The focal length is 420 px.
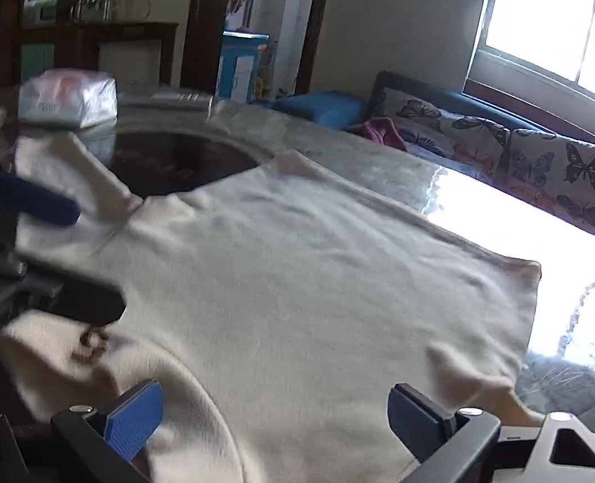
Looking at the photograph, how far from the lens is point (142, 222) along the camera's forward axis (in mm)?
275

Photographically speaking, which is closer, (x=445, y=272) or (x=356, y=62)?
(x=445, y=272)

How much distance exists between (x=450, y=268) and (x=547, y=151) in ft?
5.317

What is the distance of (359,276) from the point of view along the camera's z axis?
11.04 inches

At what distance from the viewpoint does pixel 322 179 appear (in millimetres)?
425

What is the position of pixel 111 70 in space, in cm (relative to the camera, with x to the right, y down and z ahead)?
(-126.1, -122.8, 252.0)

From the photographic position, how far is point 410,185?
49.3 cm

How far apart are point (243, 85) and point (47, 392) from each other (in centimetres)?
360.6

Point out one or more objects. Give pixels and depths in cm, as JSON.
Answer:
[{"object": "cream sweater", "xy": [303, 264], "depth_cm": 28.1}]

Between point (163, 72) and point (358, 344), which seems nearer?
point (358, 344)

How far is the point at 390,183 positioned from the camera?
0.485 meters

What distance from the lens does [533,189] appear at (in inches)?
62.28

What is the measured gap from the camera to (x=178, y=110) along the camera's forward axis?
2.041 feet

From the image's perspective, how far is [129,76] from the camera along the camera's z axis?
8.181ft

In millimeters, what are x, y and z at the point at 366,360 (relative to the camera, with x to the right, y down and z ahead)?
(36, 62, 209)

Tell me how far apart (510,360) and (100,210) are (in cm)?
31.3

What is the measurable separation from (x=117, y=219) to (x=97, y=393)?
0.523 feet
